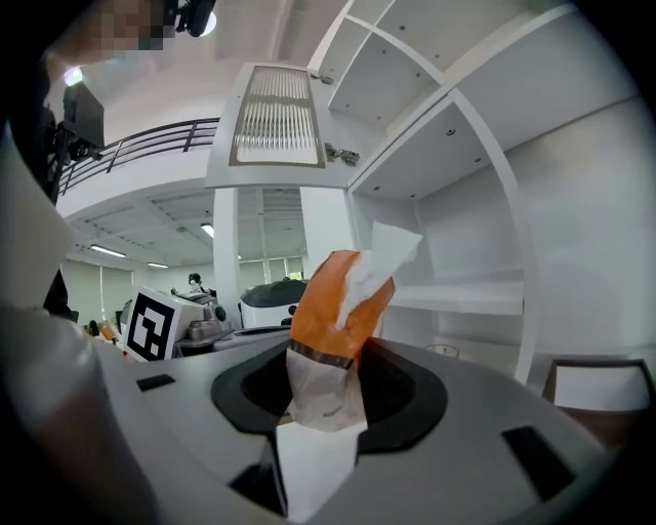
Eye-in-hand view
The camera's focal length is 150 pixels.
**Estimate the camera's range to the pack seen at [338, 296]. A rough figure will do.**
around 82 mm

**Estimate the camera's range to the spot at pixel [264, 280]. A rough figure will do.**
around 3727 mm

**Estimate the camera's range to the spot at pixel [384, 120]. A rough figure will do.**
around 422 mm

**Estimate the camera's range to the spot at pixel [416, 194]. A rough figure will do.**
around 357 mm

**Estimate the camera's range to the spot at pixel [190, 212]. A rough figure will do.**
around 2069 mm

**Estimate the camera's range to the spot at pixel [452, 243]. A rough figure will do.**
around 343 mm

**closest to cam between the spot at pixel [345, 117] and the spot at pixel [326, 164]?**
the spot at pixel [326, 164]

